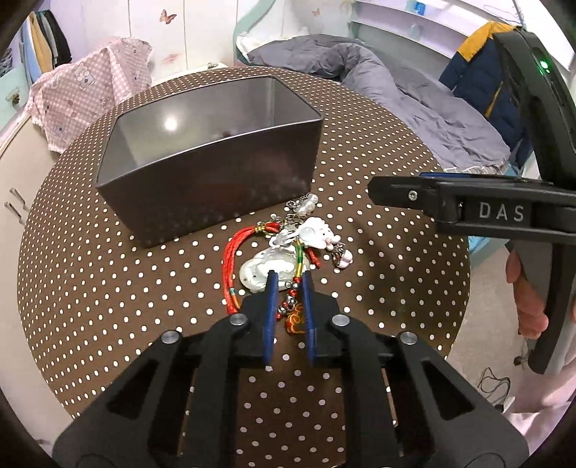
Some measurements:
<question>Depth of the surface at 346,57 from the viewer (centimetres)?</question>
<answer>Depth: 88.9 centimetres.</answer>
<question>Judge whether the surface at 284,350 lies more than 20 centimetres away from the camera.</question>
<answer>No.</answer>
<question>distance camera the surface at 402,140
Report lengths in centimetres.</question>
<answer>Its depth is about 24.6 centimetres.</answer>
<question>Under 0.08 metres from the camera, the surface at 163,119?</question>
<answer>No.</answer>
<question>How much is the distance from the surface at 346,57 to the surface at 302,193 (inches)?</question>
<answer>Close to 44.5 inches.</answer>
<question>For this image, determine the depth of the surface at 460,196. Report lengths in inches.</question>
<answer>About 2.5 inches.</answer>
